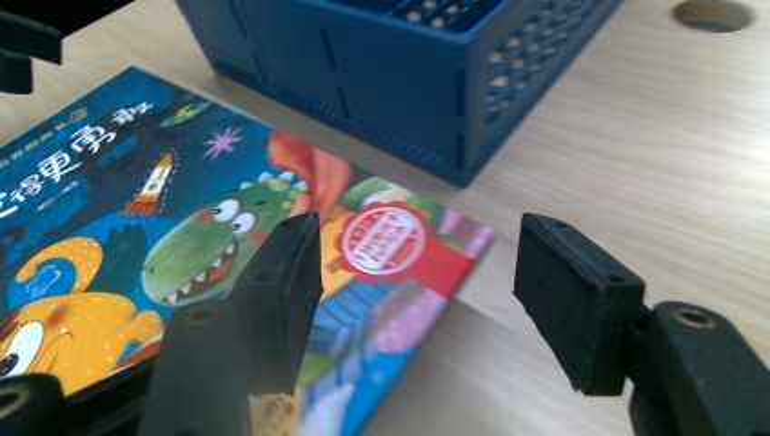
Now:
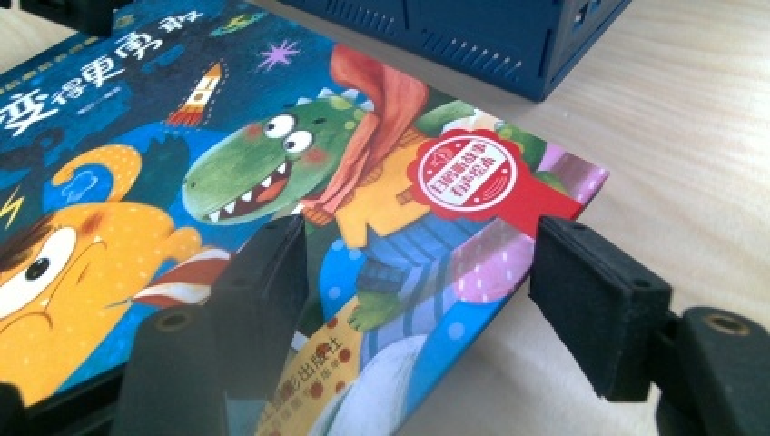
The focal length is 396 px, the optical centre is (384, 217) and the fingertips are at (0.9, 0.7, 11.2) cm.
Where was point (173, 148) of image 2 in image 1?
[131, 237]
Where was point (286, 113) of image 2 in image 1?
[231, 197]
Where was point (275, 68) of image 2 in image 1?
[220, 155]
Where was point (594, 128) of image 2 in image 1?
[510, 214]
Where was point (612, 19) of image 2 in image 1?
[532, 108]
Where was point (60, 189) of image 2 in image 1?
[25, 286]
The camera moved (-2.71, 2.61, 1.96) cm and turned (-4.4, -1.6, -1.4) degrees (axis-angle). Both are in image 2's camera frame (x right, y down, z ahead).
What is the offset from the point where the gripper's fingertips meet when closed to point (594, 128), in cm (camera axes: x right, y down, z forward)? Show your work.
Match in image 1: (510, 214)
Lens distortion: small
With the camera's turn undone = (510, 214) rotated by (4.4, 1.6, 1.4) degrees = (523, 187)
Disparity in x = 523 - 594 = -71 px
Pixels from centre = 523 - 384 = 139 px
Depth = (focal length * move right - pixels from centre * move ahead) / disparity = (396 * (-2.71) - 139 * 1.96) / (-71) = (-1073.16 - 272.44) / (-71) = -1345.6 / (-71) = 19.0 cm
Right of the camera = (x - centre x) * depth / focal length = (594 - 384) * 19.0 / 396 = 10.1 cm
Down from the camera = (y - centre y) * depth / focal length = (128 - 217) * 19.0 / 396 = -4.3 cm
From the fingertips = (right, down, depth) - fingertips = (10.1, -4.3, 19.0) - (0.9, 0.7, 11.2) = (9.2, -5.0, 7.8) cm
If I closed now, would that point be between the fingertips? no
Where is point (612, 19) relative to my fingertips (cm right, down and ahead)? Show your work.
Match in image 1: (532, 108)
Lens distortion: small
With the camera's turn undone = (532, 108) rotated by (4.4, 1.6, 1.4) degrees = (552, 77)
Disparity in x = 552 - 612 = -60 px
Pixels from centre = 552 - 384 = 168 px
Depth = (focal length * move right - pixels from centre * move ahead) / disparity = (396 * (-2.71) - 168 * 1.96) / (-60) = (-1073.16 - 329.28) / (-60) = -1402.44 / (-60) = 23.4 cm
Right of the camera ~ 13.7 cm
Down from the camera ~ -11.9 cm
From the fingertips = (right, down, depth) - fingertips = (13.7, -11.9, 23.4) - (0.9, 0.7, 11.2) = (12.8, -12.6, 12.2) cm
If I closed now, would that point be between the fingertips? no
